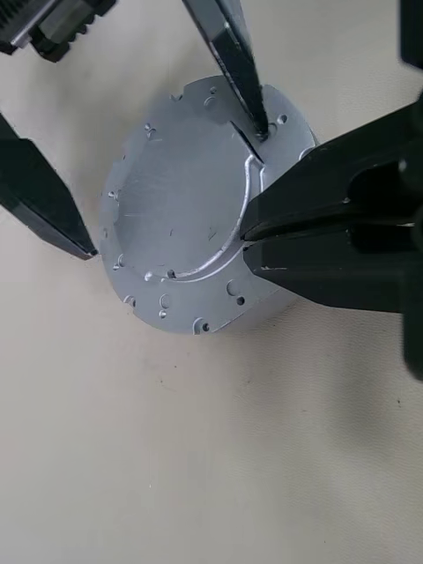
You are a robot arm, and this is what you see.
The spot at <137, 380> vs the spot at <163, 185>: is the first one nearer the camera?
no

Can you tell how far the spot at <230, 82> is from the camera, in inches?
3.9 in

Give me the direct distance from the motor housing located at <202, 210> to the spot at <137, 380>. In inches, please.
3.2 in

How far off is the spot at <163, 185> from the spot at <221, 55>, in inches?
1.8 in

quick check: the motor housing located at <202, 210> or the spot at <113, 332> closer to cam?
the motor housing located at <202, 210>

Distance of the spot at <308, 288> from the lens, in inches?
2.8 in

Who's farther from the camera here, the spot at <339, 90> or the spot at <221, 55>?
the spot at <339, 90>

